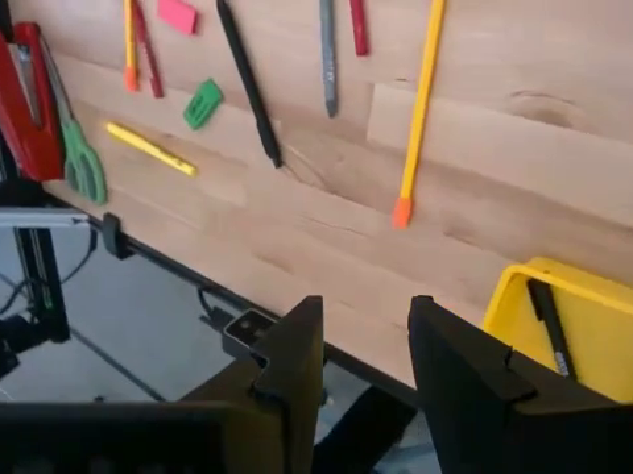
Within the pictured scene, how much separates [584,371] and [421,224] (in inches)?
5.87

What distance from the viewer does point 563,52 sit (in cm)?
23.4

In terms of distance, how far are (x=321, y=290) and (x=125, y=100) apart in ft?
0.951

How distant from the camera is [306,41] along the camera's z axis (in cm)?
32.0

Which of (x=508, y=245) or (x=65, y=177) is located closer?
(x=508, y=245)

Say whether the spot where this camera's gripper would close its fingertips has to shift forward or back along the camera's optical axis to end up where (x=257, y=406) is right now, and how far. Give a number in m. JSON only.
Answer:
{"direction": "back", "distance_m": 0.053}

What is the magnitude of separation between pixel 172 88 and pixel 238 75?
8.7cm

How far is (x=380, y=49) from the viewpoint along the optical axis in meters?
0.291

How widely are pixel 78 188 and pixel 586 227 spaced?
1.866 feet

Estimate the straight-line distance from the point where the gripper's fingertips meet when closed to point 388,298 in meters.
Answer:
0.252

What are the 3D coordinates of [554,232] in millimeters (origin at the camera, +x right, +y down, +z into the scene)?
(152, -3, 266)

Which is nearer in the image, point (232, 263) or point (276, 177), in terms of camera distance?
point (276, 177)

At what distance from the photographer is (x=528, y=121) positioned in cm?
25.5

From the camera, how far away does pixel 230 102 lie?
380 mm

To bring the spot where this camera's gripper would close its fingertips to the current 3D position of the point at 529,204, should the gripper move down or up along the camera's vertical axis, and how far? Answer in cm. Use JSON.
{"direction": "up", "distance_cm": 4.0}

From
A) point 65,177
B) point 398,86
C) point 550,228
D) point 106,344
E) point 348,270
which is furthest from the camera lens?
point 106,344

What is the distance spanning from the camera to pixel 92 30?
17.72 inches

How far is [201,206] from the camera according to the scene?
0.448m

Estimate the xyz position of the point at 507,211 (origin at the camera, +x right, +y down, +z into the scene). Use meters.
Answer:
(0.127, -0.017, 0.279)

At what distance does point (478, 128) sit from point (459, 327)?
22.1 centimetres

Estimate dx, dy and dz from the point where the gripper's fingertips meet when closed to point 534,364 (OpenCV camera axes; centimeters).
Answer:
(2.2, 0.2, -4.0)

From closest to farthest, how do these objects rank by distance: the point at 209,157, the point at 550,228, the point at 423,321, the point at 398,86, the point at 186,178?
the point at 423,321 → the point at 550,228 → the point at 398,86 → the point at 209,157 → the point at 186,178

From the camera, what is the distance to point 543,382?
6.2 centimetres

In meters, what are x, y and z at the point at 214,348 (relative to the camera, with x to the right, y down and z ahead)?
(-0.482, 0.529, 2.036)

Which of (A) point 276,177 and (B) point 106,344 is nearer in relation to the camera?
(A) point 276,177

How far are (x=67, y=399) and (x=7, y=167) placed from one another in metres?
3.432

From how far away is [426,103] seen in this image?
0.930 ft
